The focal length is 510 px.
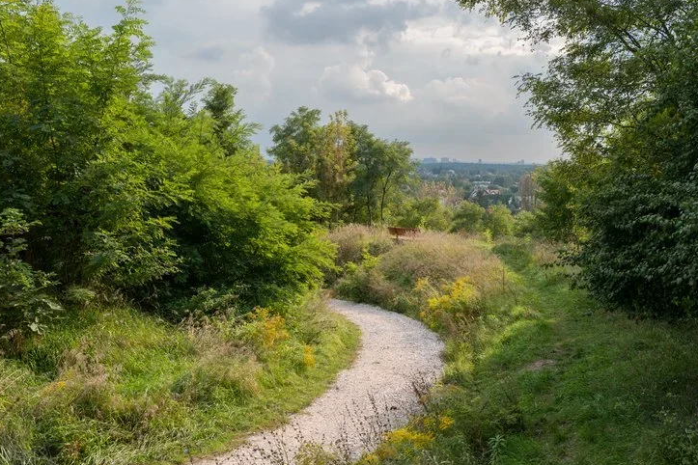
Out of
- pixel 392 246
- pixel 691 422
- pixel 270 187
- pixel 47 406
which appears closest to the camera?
pixel 691 422

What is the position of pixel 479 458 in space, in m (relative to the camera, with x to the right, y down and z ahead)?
(1.51, 2.63, 5.71)

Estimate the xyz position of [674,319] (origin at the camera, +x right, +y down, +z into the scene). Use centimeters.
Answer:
(501, 135, 754)

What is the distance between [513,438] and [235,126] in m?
9.86

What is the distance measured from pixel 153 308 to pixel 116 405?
3.46 metres

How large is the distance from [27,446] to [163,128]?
7329 mm

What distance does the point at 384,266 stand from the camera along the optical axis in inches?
781

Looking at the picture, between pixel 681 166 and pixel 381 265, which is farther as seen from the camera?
pixel 381 265

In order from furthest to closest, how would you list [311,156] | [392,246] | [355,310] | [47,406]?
1. [311,156]
2. [392,246]
3. [355,310]
4. [47,406]

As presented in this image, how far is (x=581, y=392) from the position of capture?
7.24m

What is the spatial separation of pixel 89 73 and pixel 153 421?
5.50 meters

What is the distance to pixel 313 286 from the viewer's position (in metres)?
13.2

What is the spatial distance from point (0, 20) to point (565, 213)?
16.6 meters

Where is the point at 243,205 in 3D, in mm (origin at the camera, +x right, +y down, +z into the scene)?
(-2164, -556, 10660)

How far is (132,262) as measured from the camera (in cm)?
882

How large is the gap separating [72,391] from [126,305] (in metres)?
2.86

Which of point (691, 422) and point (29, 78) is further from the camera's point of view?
point (29, 78)

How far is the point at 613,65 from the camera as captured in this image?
31.0 ft

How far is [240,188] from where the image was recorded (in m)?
10.8

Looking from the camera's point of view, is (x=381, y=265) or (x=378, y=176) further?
(x=378, y=176)

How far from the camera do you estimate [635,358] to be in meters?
7.98

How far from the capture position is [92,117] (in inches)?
326

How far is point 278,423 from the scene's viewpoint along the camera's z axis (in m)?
7.61
